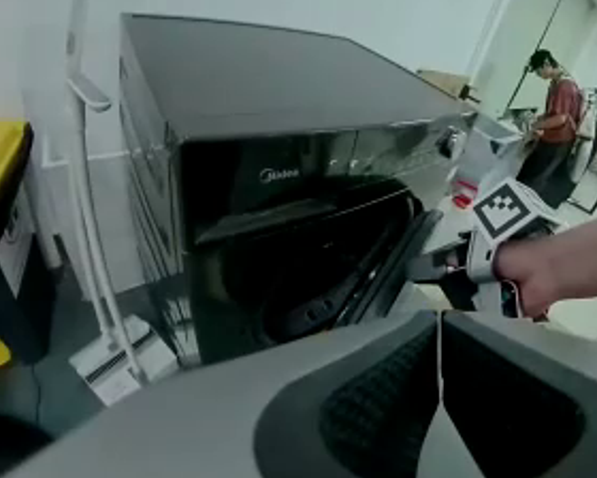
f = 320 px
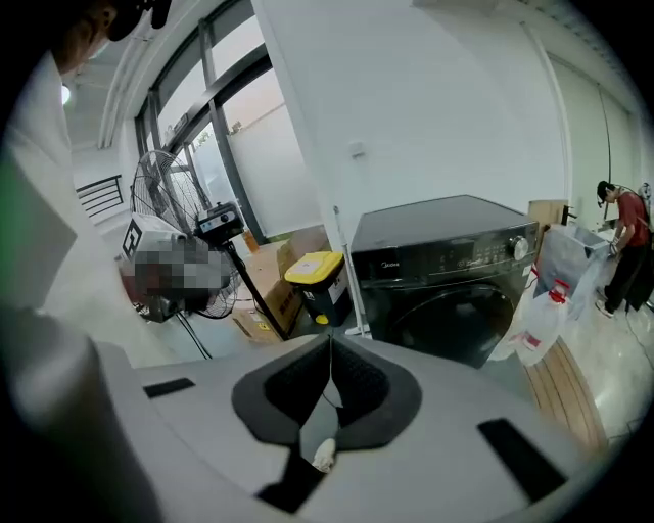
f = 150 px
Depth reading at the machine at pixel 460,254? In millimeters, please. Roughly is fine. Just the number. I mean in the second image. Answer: 325
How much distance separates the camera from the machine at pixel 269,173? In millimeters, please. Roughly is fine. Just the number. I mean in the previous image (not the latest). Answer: 364
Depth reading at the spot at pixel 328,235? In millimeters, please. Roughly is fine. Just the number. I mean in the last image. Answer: 1209
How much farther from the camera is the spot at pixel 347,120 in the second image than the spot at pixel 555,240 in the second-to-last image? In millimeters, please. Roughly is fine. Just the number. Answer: 533
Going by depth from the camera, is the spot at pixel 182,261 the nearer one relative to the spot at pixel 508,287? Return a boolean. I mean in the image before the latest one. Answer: False
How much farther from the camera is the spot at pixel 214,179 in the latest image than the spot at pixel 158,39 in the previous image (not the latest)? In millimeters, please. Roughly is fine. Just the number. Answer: 1091
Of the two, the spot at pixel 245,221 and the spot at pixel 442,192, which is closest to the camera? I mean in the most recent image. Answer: spot at pixel 442,192
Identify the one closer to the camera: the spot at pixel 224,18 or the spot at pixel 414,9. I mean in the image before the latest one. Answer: spot at pixel 224,18
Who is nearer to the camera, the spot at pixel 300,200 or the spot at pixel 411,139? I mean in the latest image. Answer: spot at pixel 411,139
